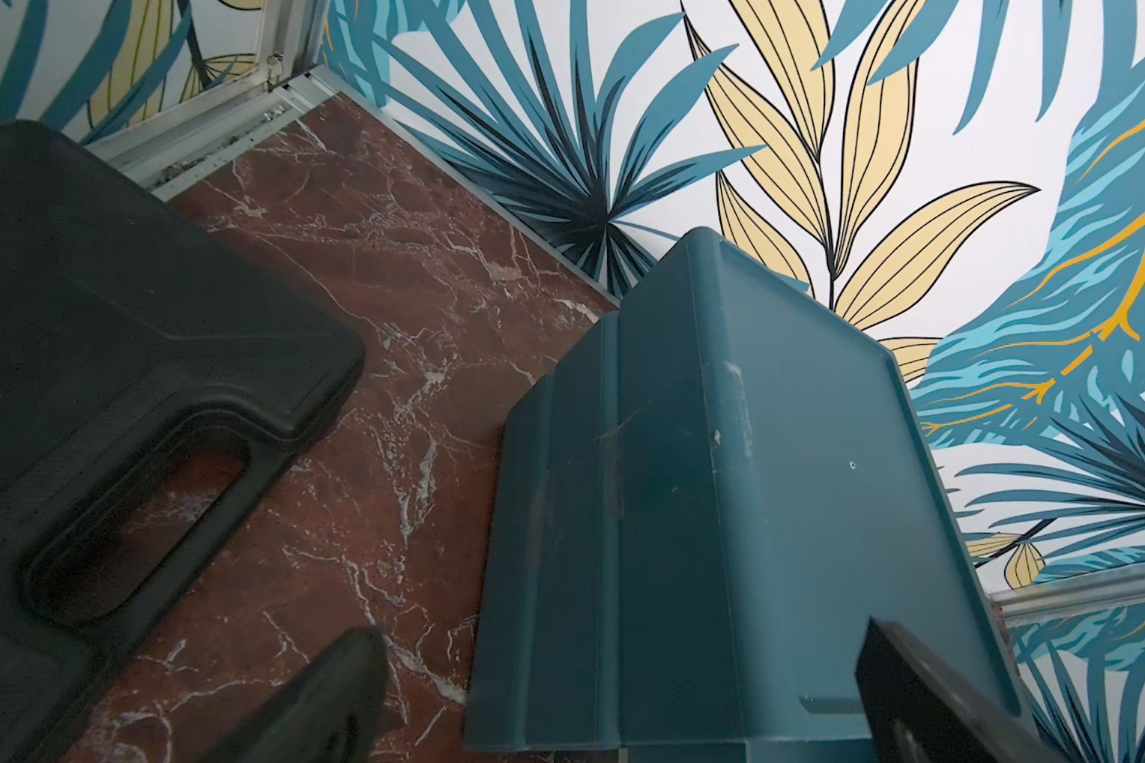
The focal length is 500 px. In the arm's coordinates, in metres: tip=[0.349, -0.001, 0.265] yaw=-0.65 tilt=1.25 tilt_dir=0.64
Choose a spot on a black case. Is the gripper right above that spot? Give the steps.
Black case: at (102, 345)
Where the gripper would land: (301, 737)
Gap right in the image ≈ -0.137 m
Gap up in the image ≈ 0.121 m
Image right, in the arm's axes = (cos(yaw), sin(yaw)) = (cos(-0.65), sin(-0.65)) = (0.796, -0.605)
Image up, in the arm's axes = (-sin(yaw), cos(yaw)) = (0.605, 0.796)
Move = gap right × image right + gap up × image up = -0.137 × (0.796, -0.605) + 0.121 × (0.605, 0.796) = (-0.036, 0.179) m
New position = tip + move = (0.349, -0.001) + (-0.036, 0.179) = (0.313, 0.178) m
Distance to move = √((-0.036)² + 0.179²) = 0.183 m
Lined up (within 0.02 m)? 0.183 ≥ 0.02, so no
